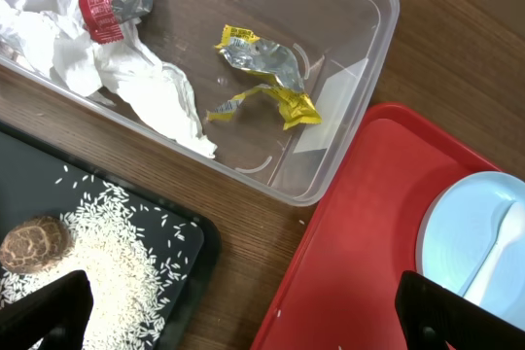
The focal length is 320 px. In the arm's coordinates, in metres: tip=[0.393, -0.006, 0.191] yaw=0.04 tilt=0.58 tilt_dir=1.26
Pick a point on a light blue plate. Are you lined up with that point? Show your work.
Light blue plate: pixel (467, 210)
Spot straight below the gripper: (197, 231)
Gap right in the image ≈ 0.300 m
Gap up in the image ≈ 0.019 m
Image right, in the arm's axes = (cos(yaw), sin(yaw)) = (cos(0.04), sin(0.04)) = (0.999, 0.040)
Image up, in the arm's axes = (-sin(yaw), cos(yaw)) = (-0.040, 0.999)
Move = gap right × image right + gap up × image up = 0.300 × (0.999, 0.040) + 0.019 × (-0.040, 0.999) = (0.299, 0.031) m
New position = tip + move = (0.393, -0.006) + (0.299, 0.031) = (0.692, 0.025) m
Length of the move = √(0.299² + 0.031²) = 0.301 m
Lined up (within 0.02 m)? 0.301 ≥ 0.02, so no
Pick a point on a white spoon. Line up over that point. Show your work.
White spoon: pixel (512, 227)
Spot straight below the gripper: (197, 231)
Gap right in the image ≈ 0.358 m
Gap up in the image ≈ -0.001 m
Image right, in the arm's axes = (cos(yaw), sin(yaw)) = (cos(0.04), sin(0.04)) = (0.999, 0.040)
Image up, in the arm's axes = (-sin(yaw), cos(yaw)) = (-0.040, 0.999)
Move = gap right × image right + gap up × image up = 0.358 × (0.999, 0.040) + (-0.001) × (-0.040, 0.999) = (0.358, 0.013) m
New position = tip + move = (0.393, -0.006) + (0.358, 0.013) = (0.751, 0.007) m
Length of the move = √(0.358² + 0.013²) = 0.358 m
Already lined up (within 0.02 m)? 0.358 ≥ 0.02, so no
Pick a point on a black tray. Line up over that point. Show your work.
Black tray: pixel (0, 165)
Spot straight below the gripper: (197, 231)
Gap right in the image ≈ -0.164 m
Gap up in the image ≈ 0.055 m
Image right, in the arm's axes = (cos(yaw), sin(yaw)) = (cos(0.04), sin(0.04)) = (0.999, 0.040)
Image up, in the arm's axes = (-sin(yaw), cos(yaw)) = (-0.040, 0.999)
Move = gap right × image right + gap up × image up = -0.164 × (0.999, 0.040) + 0.055 × (-0.040, 0.999) = (-0.166, 0.048) m
New position = tip + move = (0.393, -0.006) + (-0.166, 0.048) = (0.227, 0.042) m
Length of the move = √((-0.166)² + 0.048²) = 0.173 m
Already lined up (within 0.02 m)? 0.173 ≥ 0.02, so no
